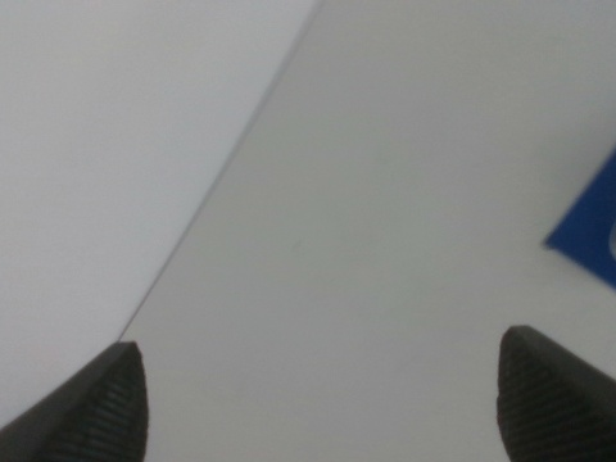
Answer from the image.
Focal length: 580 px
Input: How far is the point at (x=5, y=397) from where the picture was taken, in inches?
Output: 21.6 in.
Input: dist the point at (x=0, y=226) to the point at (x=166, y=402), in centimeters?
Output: 24.0 cm.
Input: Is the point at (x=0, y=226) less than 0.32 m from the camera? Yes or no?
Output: No.
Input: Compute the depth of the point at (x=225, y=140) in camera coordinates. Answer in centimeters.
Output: 58.0 cm.
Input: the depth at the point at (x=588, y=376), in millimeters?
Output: 95 mm.
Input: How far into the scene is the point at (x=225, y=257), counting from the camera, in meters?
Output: 0.571 m.
